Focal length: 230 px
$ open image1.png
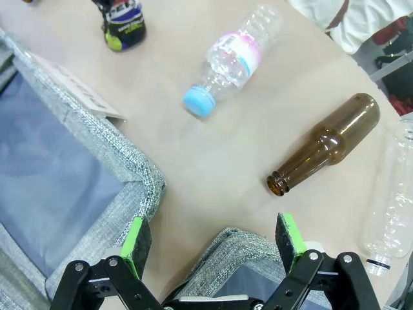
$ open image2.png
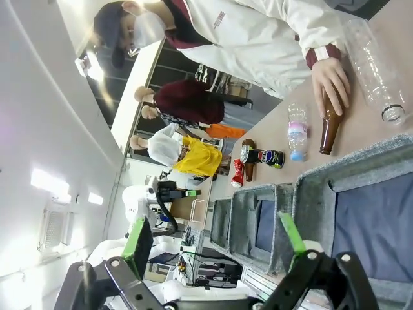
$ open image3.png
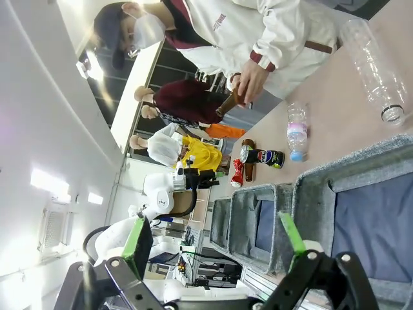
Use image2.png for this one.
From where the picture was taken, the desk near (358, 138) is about 39.1 cm away.
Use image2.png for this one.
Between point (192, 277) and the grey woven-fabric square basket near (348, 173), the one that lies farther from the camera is point (192, 277).
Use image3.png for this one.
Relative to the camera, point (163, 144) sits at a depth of 256.6 cm.
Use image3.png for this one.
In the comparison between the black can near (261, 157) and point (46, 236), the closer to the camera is the black can near (261, 157).
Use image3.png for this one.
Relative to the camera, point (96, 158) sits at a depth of 382.6 cm.
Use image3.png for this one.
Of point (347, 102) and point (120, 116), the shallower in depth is point (347, 102).
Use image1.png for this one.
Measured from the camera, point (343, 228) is 26.7 cm away.
